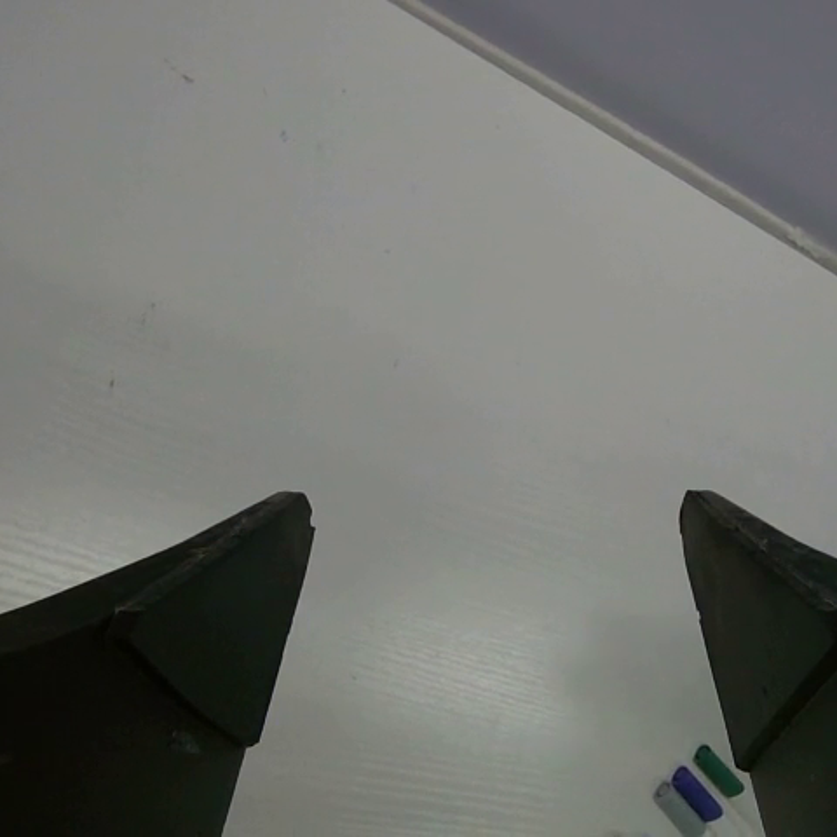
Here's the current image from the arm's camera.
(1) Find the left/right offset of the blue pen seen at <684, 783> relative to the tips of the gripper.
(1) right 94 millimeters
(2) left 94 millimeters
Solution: (1) right 94 millimeters
